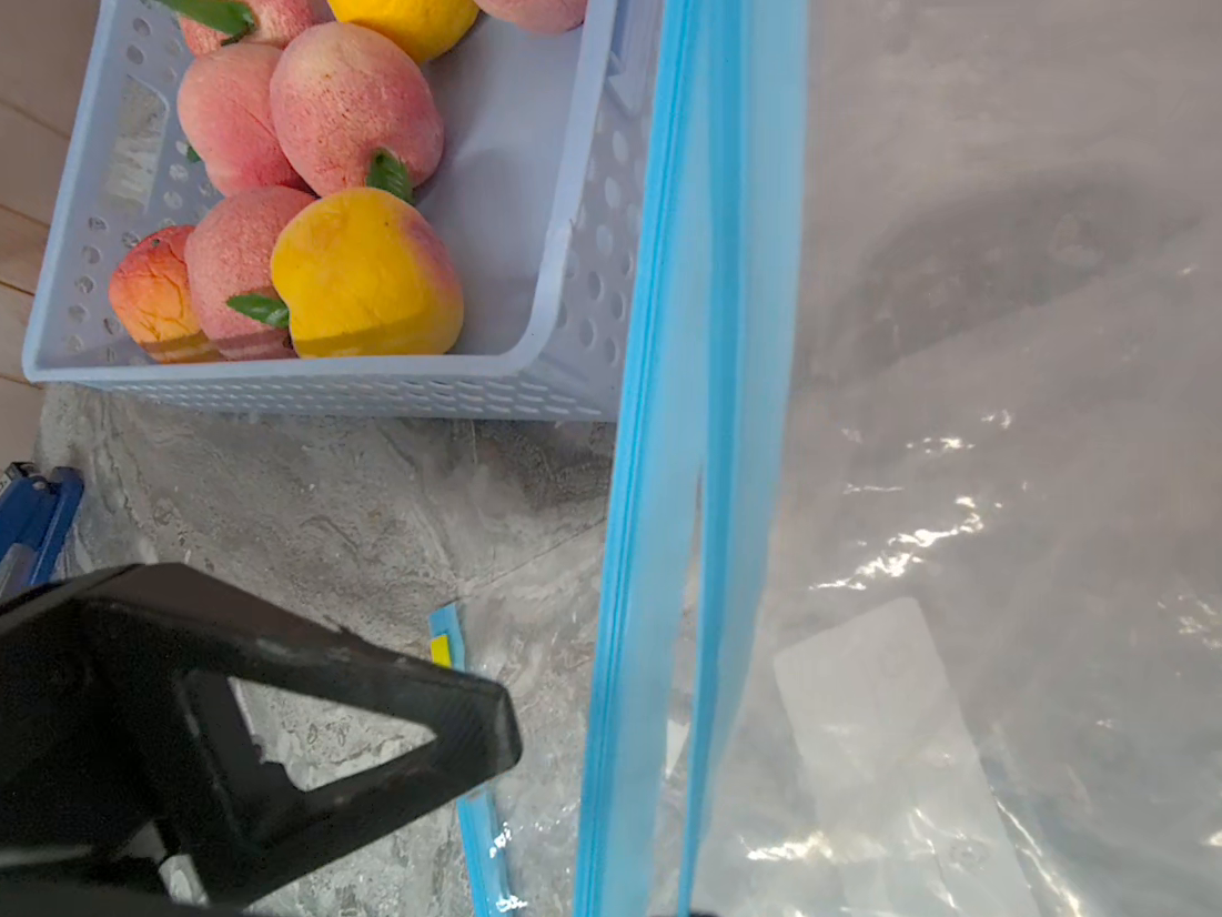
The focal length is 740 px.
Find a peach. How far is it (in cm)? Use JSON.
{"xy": [350, 86], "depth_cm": 31.3}
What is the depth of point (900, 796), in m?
0.226
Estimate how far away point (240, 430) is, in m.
0.427
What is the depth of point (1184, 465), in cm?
20.2
